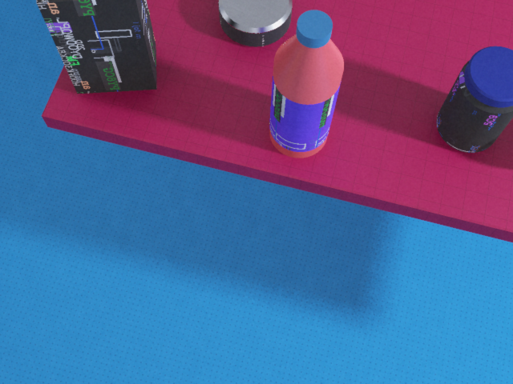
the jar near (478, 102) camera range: 25.3 inches.
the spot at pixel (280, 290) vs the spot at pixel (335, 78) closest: The spot at pixel (335, 78).
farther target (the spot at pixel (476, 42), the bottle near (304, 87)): The spot at pixel (476, 42).
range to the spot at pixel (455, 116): 26.8 inches.
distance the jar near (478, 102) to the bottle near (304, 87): 7.0 inches.
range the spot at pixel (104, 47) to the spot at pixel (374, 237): 33.4 inches.
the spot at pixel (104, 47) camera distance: 26.5 inches.
